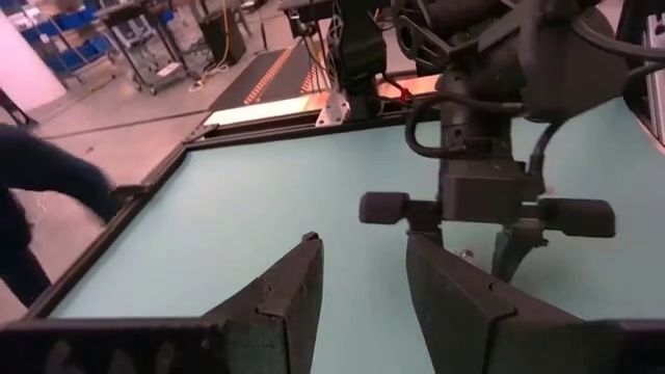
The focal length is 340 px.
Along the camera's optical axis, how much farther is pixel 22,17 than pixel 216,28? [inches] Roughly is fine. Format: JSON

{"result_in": 26}

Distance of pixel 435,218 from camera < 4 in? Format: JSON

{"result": false}

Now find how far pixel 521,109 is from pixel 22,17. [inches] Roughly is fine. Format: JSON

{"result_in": 273}

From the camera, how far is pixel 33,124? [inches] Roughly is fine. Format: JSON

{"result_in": 185}

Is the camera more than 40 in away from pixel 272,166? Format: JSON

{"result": false}

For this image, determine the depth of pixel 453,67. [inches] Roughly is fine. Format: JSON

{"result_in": 10}

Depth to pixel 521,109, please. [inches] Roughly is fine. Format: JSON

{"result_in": 8}

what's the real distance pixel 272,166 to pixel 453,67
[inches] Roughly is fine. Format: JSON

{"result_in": 15}

